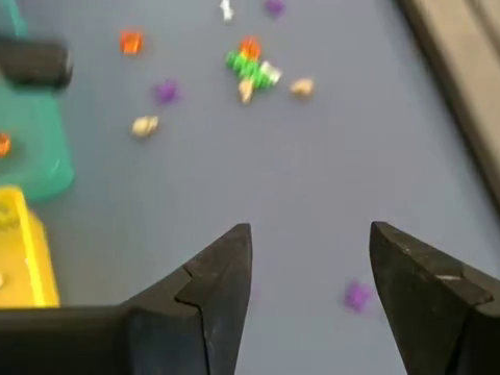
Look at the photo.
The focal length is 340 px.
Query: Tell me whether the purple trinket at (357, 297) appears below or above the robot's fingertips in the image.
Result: below
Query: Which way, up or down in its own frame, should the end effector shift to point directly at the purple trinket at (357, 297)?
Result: down
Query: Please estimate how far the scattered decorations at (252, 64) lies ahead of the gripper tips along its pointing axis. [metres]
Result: 0.291 m
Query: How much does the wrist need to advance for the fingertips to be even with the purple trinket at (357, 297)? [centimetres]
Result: 15.6 cm
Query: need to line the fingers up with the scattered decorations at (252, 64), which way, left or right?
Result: left
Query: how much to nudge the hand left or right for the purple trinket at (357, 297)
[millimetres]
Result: 62 mm to the right
